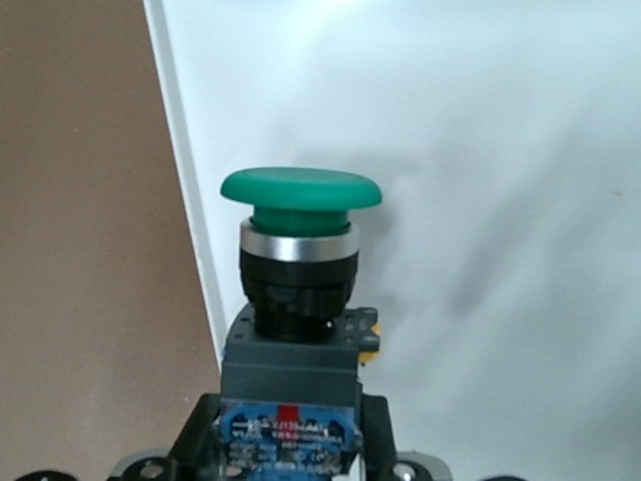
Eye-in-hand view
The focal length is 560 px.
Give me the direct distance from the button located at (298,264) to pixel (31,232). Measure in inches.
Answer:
8.2 in or so.
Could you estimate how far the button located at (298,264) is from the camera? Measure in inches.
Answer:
The camera is 5.3 in from the button located at (298,264).
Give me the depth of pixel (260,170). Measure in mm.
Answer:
It's 149 mm away.
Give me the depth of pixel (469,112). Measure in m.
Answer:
Its depth is about 0.175 m.
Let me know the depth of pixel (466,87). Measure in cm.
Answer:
That's 17.3 cm.
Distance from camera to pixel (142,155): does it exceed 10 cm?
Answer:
yes
